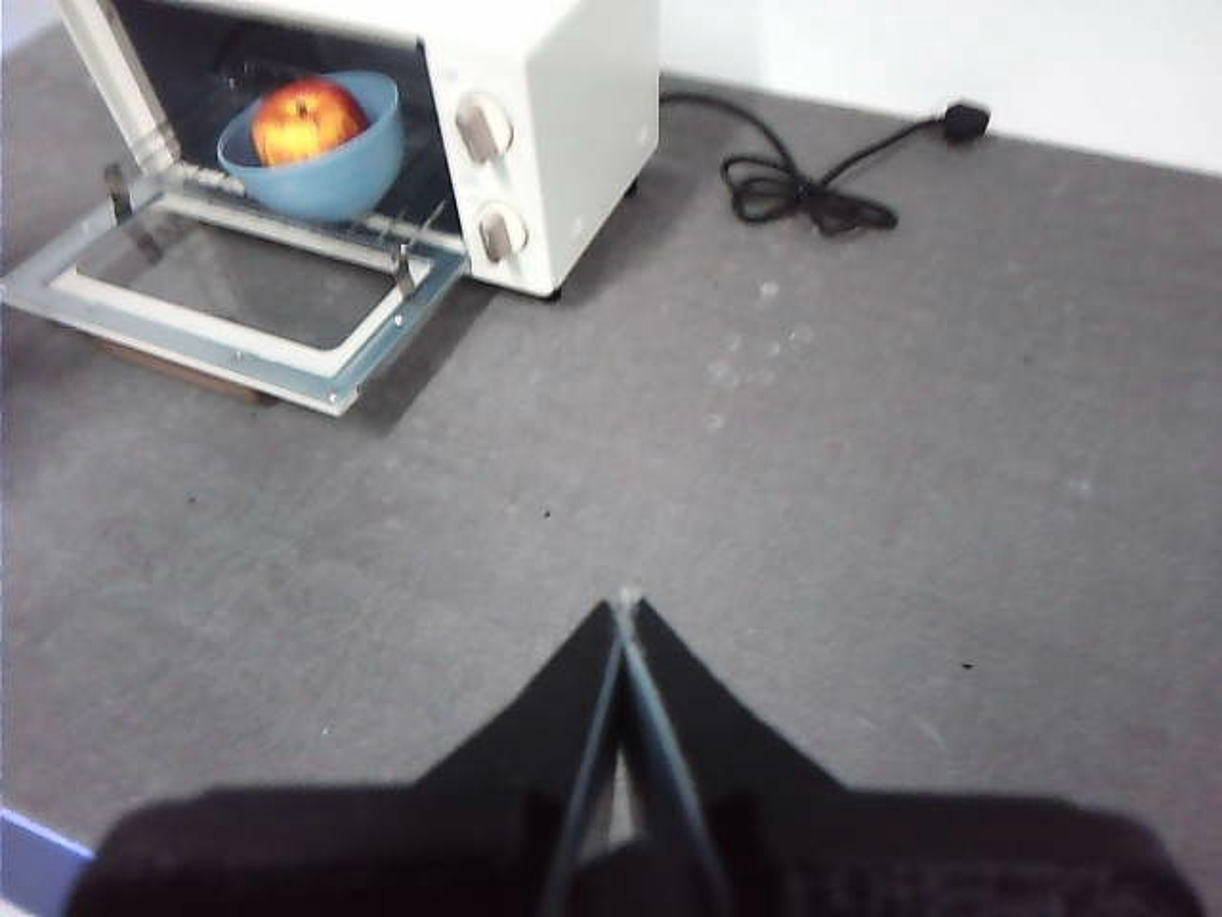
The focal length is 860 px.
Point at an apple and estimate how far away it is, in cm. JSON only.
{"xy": [308, 119], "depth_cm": 53.1}
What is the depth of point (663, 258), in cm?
66.9
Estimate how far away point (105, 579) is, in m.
0.497
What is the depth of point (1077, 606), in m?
0.479
